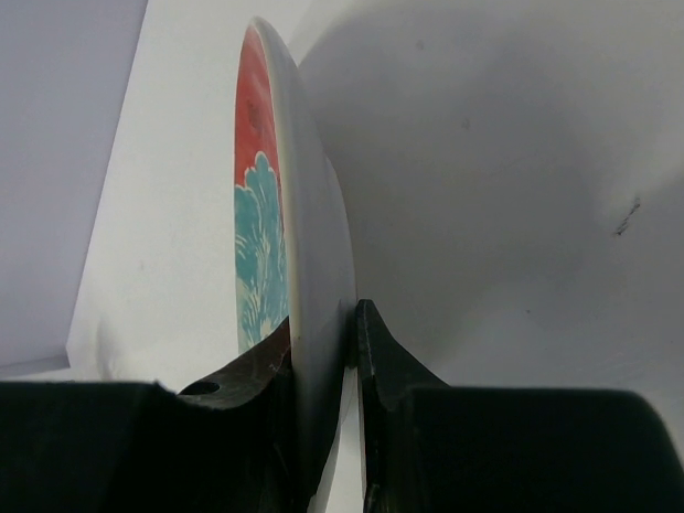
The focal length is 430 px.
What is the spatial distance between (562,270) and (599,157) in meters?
0.038

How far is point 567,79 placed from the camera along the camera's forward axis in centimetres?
13.3

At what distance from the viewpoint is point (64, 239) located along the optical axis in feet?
1.992

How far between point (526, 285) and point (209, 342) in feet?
0.913

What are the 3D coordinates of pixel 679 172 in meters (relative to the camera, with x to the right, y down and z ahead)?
(0.092, -0.023, 0.114)

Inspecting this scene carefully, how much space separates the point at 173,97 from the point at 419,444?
1.263ft

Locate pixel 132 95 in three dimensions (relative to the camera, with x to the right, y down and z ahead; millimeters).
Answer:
(-208, -160, 431)

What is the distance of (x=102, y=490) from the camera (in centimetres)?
3.0

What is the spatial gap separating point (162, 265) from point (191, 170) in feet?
0.388

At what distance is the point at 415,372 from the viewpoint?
0.084m

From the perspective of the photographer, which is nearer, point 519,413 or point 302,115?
point 519,413

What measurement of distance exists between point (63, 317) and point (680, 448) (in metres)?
0.903

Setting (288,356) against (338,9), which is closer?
(288,356)

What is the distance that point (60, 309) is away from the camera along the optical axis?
764mm

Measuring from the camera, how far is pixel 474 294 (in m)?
0.166

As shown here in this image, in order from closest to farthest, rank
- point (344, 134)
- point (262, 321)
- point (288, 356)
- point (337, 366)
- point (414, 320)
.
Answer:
point (288, 356) → point (337, 366) → point (414, 320) → point (344, 134) → point (262, 321)

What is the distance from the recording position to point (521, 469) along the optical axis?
3.0cm

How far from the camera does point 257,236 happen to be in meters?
0.247

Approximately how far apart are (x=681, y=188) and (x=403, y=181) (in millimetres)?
99

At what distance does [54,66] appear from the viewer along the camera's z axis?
392 millimetres

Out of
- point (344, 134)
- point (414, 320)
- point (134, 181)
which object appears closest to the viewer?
point (414, 320)

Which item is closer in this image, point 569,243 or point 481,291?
point 569,243

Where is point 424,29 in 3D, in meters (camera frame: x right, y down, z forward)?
(0.033, -0.091, 0.170)
